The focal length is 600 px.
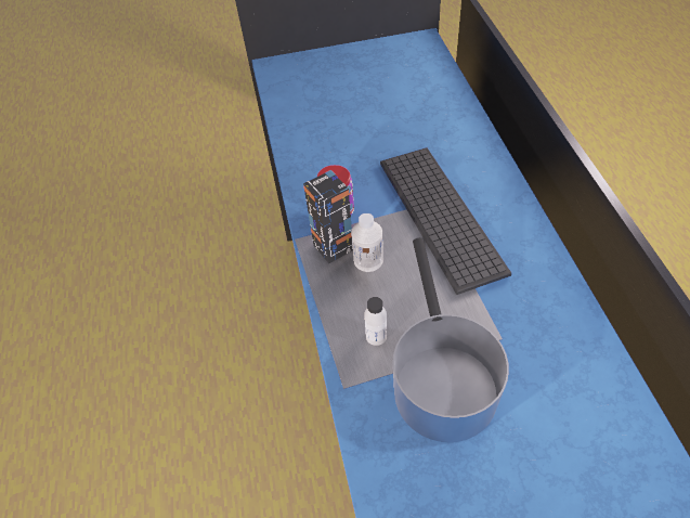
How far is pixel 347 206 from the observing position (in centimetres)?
123.9

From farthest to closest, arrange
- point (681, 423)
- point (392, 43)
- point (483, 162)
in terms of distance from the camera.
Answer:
point (392, 43) → point (483, 162) → point (681, 423)

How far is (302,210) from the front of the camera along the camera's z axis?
4.738 feet

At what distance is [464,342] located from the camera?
3.785 feet

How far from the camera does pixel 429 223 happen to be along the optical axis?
1.37m

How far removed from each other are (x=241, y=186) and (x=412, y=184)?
1437 millimetres

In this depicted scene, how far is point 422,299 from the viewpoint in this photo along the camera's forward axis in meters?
1.26

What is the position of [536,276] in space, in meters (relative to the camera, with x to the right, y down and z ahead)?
(0.412, 0.038, 1.282)

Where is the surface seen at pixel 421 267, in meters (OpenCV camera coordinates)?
(0.147, 0.015, 1.151)

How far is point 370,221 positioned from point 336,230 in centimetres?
8.7

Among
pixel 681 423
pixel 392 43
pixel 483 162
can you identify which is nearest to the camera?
pixel 681 423

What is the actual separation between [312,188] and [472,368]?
1.554ft

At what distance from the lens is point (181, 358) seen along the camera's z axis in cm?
220.7

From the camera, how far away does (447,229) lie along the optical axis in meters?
1.36

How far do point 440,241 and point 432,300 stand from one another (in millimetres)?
254

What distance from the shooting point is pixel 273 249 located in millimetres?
2494

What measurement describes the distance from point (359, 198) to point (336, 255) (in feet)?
0.63

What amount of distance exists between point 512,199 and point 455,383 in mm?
510

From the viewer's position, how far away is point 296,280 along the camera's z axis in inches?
94.13

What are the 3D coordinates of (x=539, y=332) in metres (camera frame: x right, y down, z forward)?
(0.392, 0.147, 1.199)

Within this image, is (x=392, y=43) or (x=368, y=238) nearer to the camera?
(x=368, y=238)

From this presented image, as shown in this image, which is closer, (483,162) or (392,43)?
(483,162)
